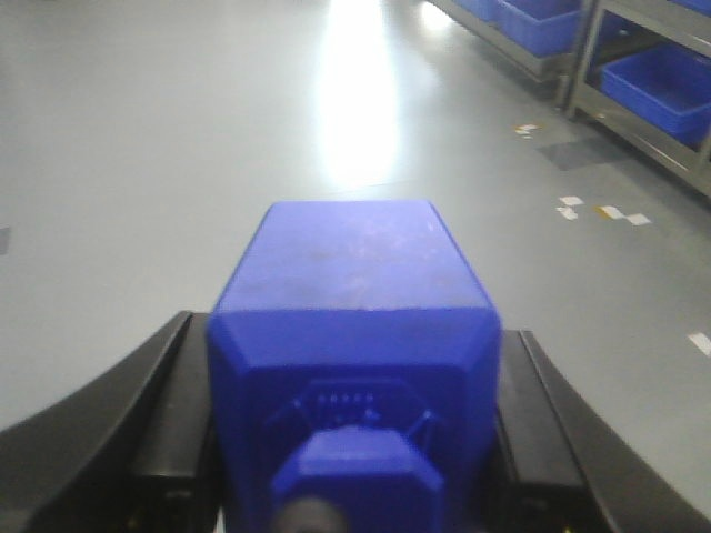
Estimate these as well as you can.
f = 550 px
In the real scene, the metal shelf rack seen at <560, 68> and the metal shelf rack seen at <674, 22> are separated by 56.5 centimeters, point to point.
